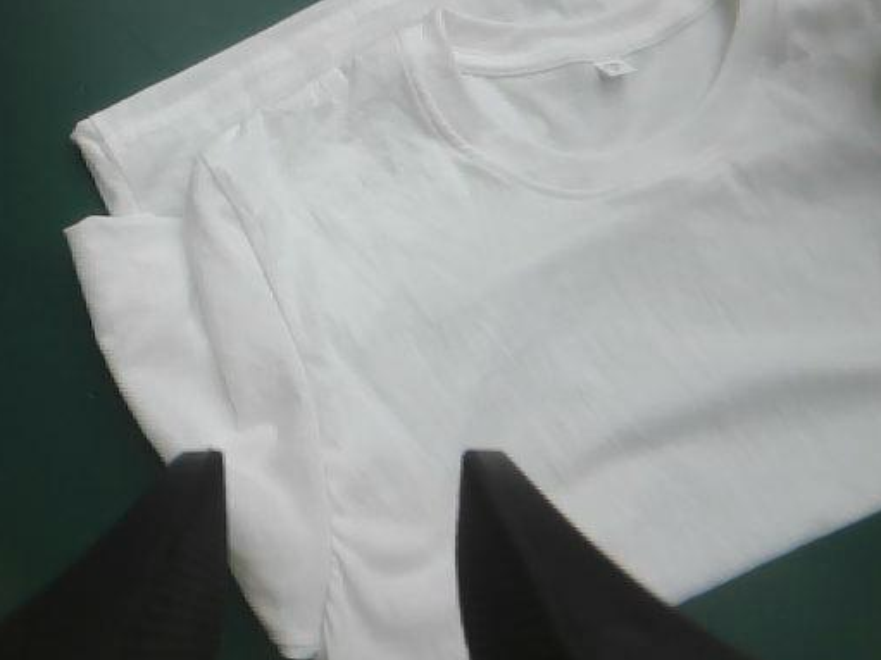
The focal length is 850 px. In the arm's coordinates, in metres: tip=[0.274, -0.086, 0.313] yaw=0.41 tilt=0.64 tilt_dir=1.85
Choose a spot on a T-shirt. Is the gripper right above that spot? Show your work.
T-shirt: at (583, 242)
Spot straight below the gripper: (295, 519)
Offset right in the picture ≈ 0.136 m
Offset up in the picture ≈ 0.121 m
Picture right, in the arm's axes = (cos(yaw), sin(yaw)) = (cos(0.41), sin(0.41)) = (0.917, 0.399)
Picture up, in the arm's axes = (-sin(yaw), cos(yaw)) = (-0.399, 0.917)
Move = offset right × picture right + offset up × picture up = 0.136 × (0.917, 0.399) + 0.121 × (-0.399, 0.917) = (0.076, 0.165) m
Target = tip + move = (0.274, -0.086) + (0.076, 0.165) = (0.350, 0.079) m
Length of the move = √(0.076² + 0.165²) = 0.182 m
Lined up (within 0.02 m)? 0.182 ≥ 0.02, so no
